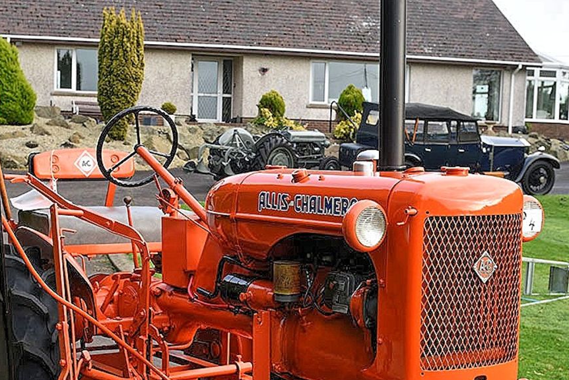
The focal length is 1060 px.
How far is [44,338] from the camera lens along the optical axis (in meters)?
4.41

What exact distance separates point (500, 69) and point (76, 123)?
14.6 metres

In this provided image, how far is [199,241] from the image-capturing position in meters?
4.57

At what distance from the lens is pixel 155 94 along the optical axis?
1192 inches

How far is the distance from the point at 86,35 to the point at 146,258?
25.4 meters

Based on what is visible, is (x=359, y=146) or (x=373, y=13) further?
(x=373, y=13)

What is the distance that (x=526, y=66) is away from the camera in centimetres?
3432

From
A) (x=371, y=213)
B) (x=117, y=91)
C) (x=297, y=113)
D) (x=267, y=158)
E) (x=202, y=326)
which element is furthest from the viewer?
(x=297, y=113)

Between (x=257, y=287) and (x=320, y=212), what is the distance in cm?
47

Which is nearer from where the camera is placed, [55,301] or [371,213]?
[371,213]

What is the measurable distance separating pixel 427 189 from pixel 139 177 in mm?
17241

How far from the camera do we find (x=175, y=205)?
4692 millimetres

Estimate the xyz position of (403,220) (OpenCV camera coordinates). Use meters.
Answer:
(0.38, 0.10, 3.45)

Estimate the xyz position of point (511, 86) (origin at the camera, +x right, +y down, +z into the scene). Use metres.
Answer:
(7.13, -3.25, 34.46)

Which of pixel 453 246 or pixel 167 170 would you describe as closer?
pixel 453 246

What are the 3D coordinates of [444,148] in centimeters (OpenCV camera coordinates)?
(306, -79, 2075)

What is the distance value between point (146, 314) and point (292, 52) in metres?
27.1

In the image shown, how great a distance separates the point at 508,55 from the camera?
3431 cm

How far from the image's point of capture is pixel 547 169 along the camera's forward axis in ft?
70.8

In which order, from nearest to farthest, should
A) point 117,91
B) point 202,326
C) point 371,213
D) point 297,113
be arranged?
point 371,213 < point 202,326 < point 117,91 < point 297,113

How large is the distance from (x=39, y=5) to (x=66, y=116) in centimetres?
375

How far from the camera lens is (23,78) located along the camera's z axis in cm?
2446

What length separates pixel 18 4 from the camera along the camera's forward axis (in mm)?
29587
